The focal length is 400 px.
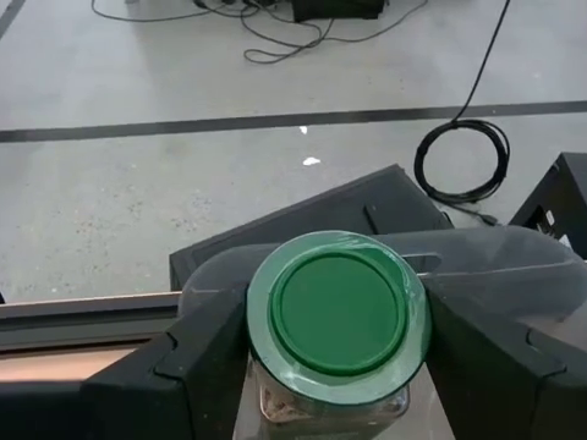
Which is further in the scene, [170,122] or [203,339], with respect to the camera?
[170,122]

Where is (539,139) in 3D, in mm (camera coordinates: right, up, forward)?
(941, 306, 1505)

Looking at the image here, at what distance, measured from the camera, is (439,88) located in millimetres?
1674

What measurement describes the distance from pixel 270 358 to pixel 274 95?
165.8 centimetres

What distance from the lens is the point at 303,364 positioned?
85mm

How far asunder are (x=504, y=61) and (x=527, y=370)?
211.0 cm

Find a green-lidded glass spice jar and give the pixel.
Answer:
(340, 320)

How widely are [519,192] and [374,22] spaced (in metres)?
1.150

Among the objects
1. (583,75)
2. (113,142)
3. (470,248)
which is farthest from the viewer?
(583,75)

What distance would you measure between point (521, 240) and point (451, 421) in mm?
82

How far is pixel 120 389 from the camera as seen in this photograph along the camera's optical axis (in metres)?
0.042

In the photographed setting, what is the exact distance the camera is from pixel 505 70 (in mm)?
1766

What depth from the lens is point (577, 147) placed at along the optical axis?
1.482 meters

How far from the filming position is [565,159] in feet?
2.149

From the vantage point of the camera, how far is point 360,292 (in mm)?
91

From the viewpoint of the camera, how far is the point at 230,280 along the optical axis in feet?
0.440

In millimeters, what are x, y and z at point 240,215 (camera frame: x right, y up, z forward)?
(-174, 14, 1296)

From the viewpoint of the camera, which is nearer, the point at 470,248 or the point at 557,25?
the point at 470,248
